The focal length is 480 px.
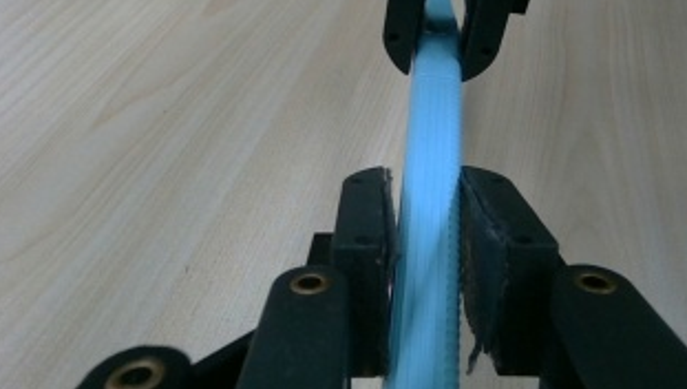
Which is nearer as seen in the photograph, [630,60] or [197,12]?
[630,60]

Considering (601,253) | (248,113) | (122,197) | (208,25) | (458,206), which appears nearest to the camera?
(458,206)

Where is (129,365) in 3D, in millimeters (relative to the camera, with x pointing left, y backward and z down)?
(26, -61, 21)

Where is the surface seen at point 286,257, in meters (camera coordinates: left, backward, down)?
(0.019, -0.164, 0.021)

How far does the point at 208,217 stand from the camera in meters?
0.175

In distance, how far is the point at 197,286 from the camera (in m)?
0.160

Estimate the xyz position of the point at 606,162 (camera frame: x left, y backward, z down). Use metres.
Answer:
(-0.104, -0.181, -0.013)

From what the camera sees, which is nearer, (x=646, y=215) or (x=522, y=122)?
(x=646, y=215)

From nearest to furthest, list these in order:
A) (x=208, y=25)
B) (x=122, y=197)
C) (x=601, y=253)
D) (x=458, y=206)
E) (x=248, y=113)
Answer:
1. (x=458, y=206)
2. (x=601, y=253)
3. (x=122, y=197)
4. (x=248, y=113)
5. (x=208, y=25)

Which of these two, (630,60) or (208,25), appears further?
(208,25)

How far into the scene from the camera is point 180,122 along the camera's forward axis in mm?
204

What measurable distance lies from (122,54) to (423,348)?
21.6 cm

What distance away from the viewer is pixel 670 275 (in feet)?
0.498

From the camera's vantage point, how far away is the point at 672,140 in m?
0.186

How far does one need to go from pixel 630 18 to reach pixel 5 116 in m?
0.300

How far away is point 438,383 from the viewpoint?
0.241ft

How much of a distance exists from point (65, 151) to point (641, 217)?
0.728 ft

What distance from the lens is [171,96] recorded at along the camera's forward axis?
214 mm

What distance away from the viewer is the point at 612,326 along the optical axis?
0.057m

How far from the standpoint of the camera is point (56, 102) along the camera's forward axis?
0.707ft

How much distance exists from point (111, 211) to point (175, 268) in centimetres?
3.7

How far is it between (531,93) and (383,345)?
0.540ft

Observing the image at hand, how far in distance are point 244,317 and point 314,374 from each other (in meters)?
0.104
